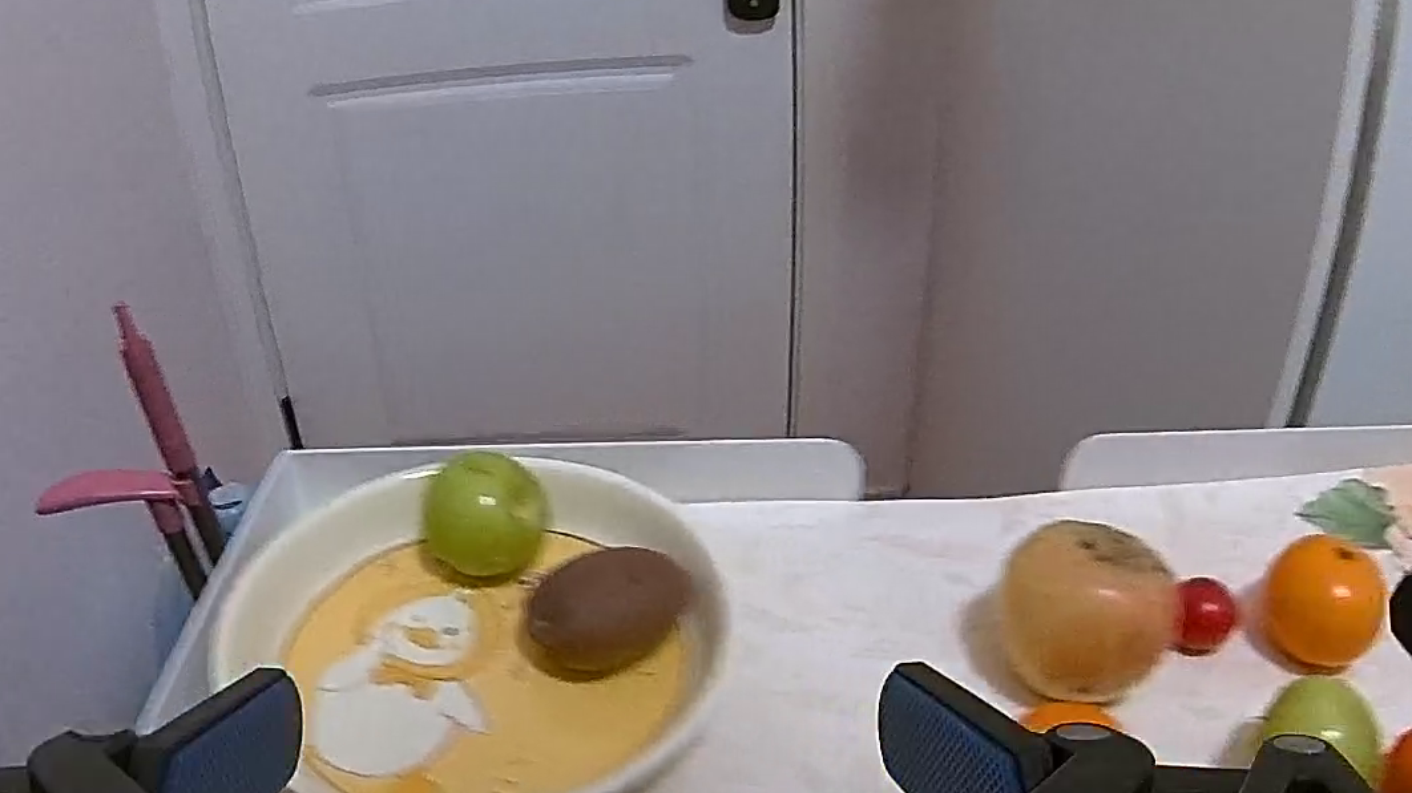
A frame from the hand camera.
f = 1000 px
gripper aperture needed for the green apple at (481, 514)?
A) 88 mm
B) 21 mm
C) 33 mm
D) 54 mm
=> D)
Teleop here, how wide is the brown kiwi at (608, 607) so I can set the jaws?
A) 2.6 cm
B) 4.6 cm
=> B)
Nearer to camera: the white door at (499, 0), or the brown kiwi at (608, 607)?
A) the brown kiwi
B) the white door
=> A)
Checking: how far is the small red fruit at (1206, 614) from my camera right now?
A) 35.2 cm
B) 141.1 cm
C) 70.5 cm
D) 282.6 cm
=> A)
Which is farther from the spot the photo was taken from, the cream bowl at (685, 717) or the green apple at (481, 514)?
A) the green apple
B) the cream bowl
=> A)
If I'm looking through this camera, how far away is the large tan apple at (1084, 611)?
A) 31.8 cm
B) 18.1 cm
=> A)
